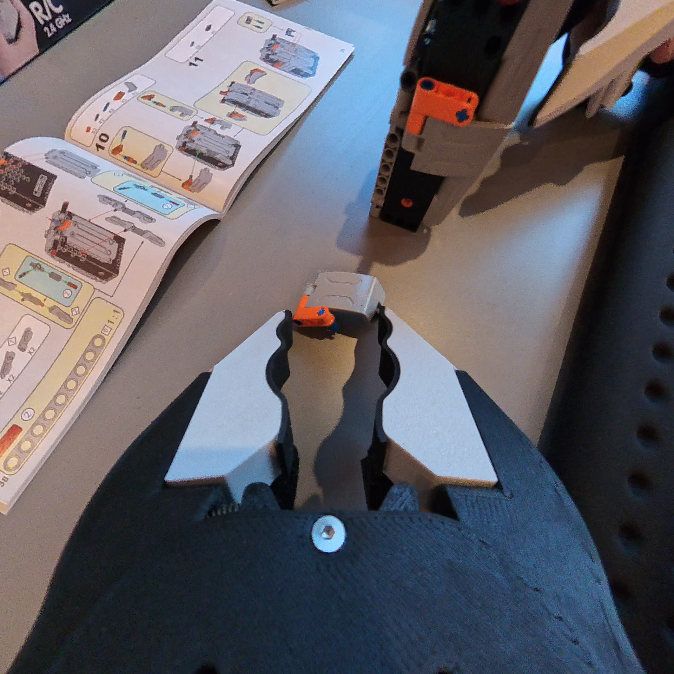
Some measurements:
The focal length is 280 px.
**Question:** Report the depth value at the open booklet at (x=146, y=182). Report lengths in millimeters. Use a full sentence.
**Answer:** Relative to the camera, the open booklet at (x=146, y=182) sits at a depth of 175 mm.

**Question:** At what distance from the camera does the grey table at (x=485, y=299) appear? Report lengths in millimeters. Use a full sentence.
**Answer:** The depth of the grey table at (x=485, y=299) is 168 mm.

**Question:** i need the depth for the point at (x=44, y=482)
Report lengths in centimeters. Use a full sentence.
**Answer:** In camera coordinates, the point at (x=44, y=482) has a depth of 13.3 cm.

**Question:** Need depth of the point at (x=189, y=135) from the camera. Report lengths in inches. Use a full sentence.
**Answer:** The camera sees the point at (x=189, y=135) at a depth of 7.2 in.

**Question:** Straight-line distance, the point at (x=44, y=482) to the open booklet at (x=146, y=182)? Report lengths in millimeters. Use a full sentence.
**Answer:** A string stretched from the point at (x=44, y=482) to the open booklet at (x=146, y=182) would measure 170 mm.

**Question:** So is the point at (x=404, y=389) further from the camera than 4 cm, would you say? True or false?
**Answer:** True.

